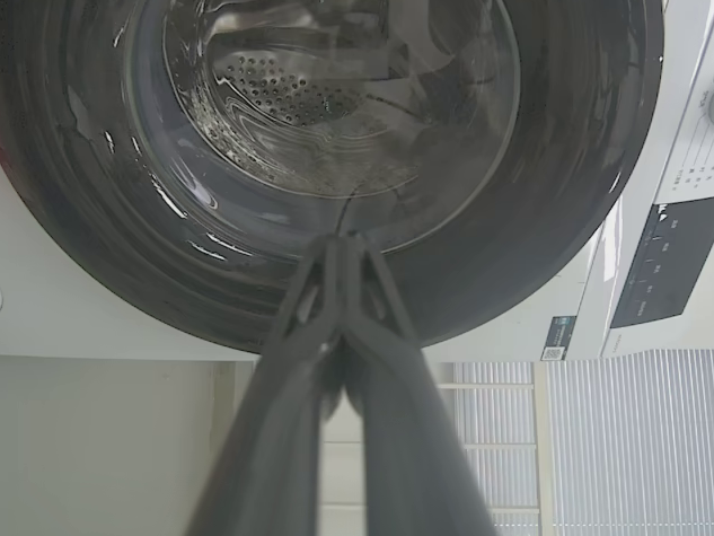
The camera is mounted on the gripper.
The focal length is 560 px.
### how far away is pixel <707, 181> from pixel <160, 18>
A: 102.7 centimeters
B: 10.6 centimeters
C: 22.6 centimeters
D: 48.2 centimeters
D

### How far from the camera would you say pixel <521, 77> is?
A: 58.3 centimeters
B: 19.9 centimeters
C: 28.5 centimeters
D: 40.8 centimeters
D

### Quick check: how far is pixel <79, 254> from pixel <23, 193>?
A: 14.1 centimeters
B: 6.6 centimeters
B

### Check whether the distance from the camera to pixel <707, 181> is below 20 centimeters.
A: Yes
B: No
B

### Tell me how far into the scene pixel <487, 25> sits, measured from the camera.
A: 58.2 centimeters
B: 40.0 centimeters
B

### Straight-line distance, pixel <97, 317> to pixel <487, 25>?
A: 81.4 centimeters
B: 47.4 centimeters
B

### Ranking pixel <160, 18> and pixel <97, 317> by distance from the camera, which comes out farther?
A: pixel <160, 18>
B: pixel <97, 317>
B

